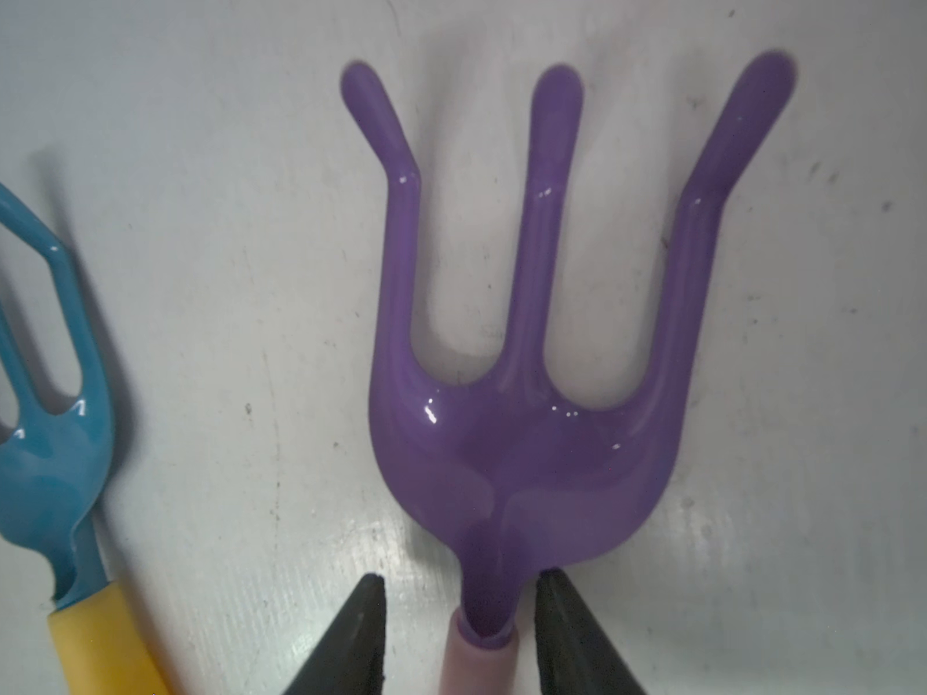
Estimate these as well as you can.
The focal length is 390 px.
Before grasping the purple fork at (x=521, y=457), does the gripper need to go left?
Nope.

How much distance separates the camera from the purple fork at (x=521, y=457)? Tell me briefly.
The camera is 3.3 inches from the purple fork at (x=521, y=457).

